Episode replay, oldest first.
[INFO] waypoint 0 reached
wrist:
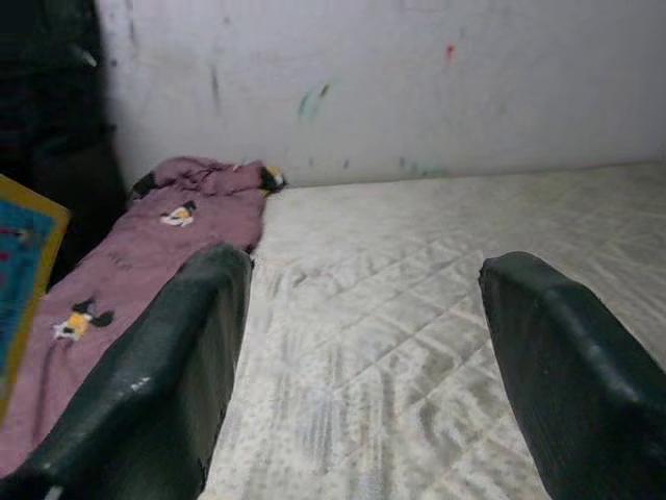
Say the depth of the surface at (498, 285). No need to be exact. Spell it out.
Four inches

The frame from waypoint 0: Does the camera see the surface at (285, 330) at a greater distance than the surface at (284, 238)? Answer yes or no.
No

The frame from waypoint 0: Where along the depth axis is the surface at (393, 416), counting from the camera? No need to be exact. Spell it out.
Twenty-three inches

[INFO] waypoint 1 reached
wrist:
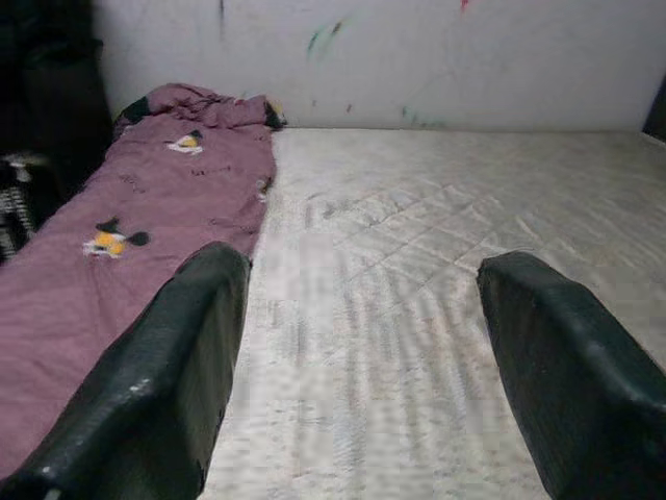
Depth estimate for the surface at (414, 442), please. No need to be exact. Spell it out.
Nineteen inches

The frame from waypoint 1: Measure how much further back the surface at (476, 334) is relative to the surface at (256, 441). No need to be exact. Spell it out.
Six inches

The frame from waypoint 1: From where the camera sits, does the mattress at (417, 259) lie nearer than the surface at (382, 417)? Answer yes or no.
No

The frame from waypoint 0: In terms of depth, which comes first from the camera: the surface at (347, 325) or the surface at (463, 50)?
The surface at (347, 325)

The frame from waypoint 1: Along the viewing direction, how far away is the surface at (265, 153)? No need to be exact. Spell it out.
Forty-five inches

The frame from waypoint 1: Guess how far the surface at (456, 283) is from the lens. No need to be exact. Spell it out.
Twenty-nine inches

